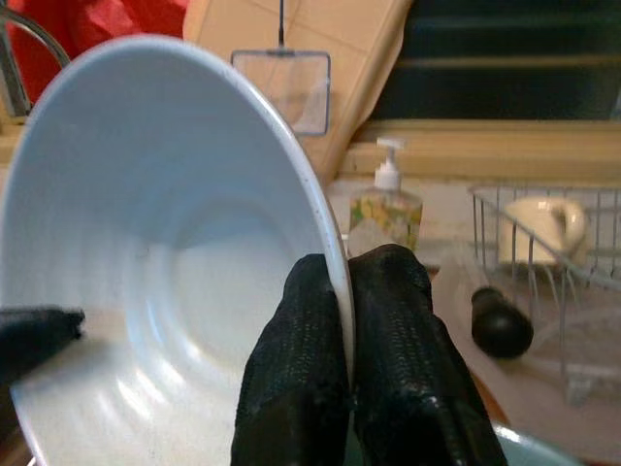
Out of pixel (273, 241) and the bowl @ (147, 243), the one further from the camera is the bowl @ (147, 243).
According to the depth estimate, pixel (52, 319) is 151 millimeters from the camera.
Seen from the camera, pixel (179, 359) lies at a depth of 164 millimeters.
